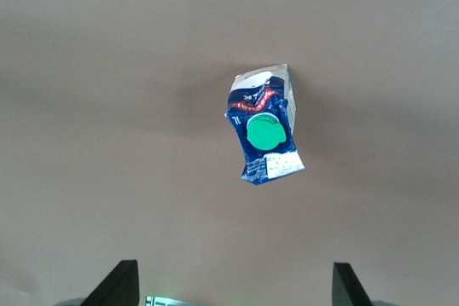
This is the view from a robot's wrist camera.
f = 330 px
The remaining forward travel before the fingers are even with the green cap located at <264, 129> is 14 centimeters.
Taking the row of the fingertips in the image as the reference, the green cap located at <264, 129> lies above it.
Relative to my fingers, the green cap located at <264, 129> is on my right.
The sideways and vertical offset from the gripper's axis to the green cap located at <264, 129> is 2 centimeters to the right and 6 centimeters up.
